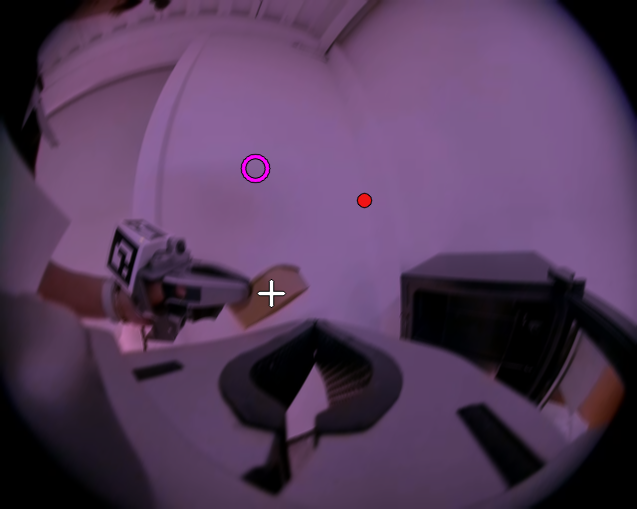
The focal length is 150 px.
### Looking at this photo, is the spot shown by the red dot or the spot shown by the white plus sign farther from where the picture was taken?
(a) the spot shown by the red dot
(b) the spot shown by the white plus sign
a

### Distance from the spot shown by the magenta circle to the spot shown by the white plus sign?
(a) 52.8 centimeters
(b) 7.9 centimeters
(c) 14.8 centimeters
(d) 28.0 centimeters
a

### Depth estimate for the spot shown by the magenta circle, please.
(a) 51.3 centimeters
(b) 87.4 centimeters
a

